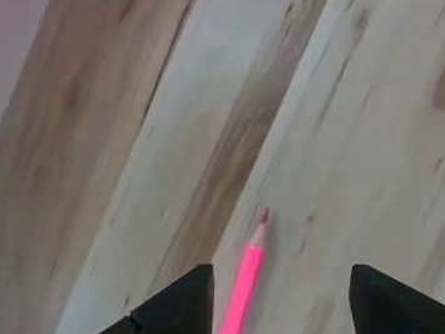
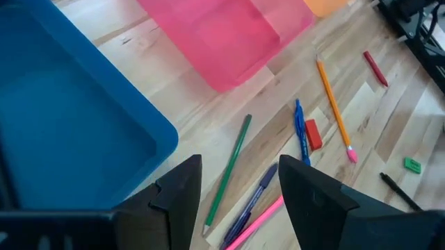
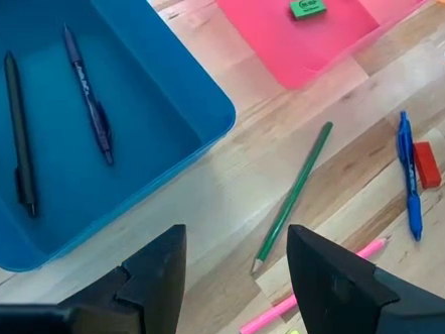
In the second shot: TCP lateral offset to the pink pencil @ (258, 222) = Right 36 mm
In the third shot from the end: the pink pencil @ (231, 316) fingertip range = 63 mm
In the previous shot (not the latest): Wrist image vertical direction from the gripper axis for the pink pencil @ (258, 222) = Down
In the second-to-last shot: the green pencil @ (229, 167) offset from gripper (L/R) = Left 4 mm
